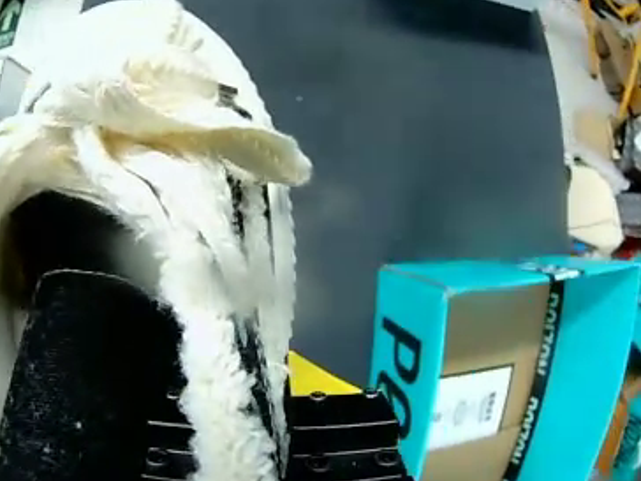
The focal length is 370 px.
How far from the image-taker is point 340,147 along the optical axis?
0.40 metres

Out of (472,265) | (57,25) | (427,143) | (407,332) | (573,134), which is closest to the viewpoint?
(407,332)

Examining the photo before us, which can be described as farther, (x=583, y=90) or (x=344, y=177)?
(x=583, y=90)

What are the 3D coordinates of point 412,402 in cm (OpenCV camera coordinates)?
(8.3, 14.1, 29.7)

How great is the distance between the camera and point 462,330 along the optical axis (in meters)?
0.43

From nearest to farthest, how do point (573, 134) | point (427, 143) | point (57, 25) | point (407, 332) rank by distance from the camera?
point (407, 332) → point (427, 143) → point (57, 25) → point (573, 134)

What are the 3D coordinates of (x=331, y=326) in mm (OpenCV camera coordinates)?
(14, 96, 408)

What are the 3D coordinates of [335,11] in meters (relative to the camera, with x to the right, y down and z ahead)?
(0.025, -0.281, 0.398)

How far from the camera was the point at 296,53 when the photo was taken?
392 millimetres

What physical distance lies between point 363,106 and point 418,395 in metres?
0.31

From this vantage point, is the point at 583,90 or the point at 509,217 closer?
the point at 509,217

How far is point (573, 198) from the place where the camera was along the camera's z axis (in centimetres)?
118.4

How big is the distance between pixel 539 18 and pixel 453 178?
0.35 meters

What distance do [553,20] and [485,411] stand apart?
72.42 inches

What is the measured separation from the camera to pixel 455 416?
1.444 ft

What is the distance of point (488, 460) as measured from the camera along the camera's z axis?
0.46m

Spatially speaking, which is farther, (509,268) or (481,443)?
(481,443)

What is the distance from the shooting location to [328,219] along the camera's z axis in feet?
1.32

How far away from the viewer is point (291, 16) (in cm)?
38.9

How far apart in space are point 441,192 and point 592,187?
121.0 centimetres

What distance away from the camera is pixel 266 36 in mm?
385

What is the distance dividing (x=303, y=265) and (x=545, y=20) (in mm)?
1807

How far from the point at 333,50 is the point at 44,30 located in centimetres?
129.6
